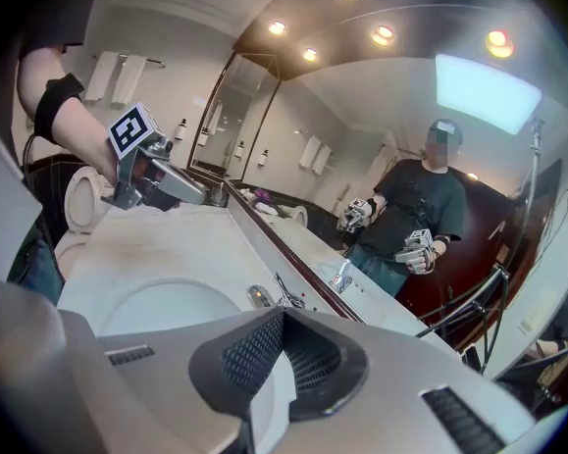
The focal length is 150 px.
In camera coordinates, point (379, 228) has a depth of 76.0 centimetres.
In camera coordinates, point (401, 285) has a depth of 68.9 centimetres.
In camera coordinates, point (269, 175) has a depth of 158.5 centimetres.
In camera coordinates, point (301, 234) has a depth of 103.8 centimetres.
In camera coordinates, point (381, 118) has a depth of 133.8 centimetres.
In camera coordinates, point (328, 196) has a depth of 197.4 centimetres.
